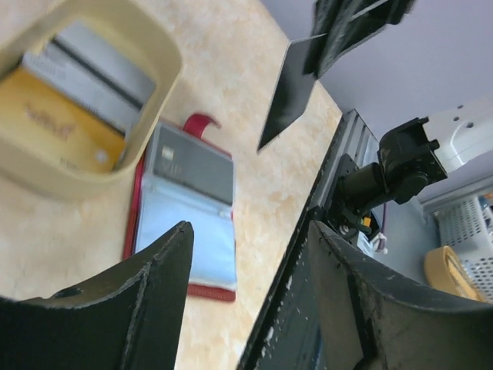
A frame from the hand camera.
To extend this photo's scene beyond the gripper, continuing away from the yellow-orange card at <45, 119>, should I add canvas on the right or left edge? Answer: right
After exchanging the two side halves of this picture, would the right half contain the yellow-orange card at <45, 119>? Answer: yes
